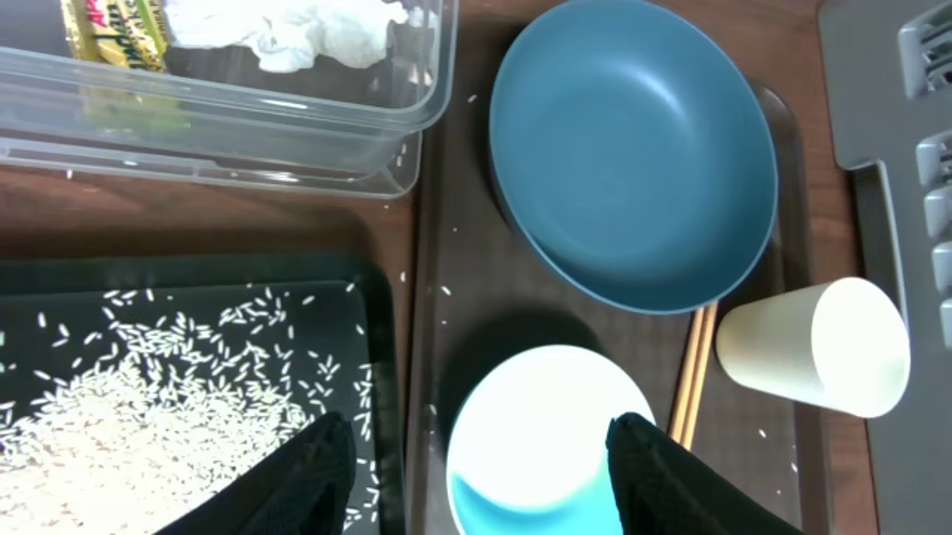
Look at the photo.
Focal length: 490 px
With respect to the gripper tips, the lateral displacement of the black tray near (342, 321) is 7.6 centimeters left.
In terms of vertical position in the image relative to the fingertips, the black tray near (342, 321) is further up.
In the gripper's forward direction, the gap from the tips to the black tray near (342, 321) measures 15.9 centimeters.
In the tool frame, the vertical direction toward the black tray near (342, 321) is down.
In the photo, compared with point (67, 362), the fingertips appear lower.
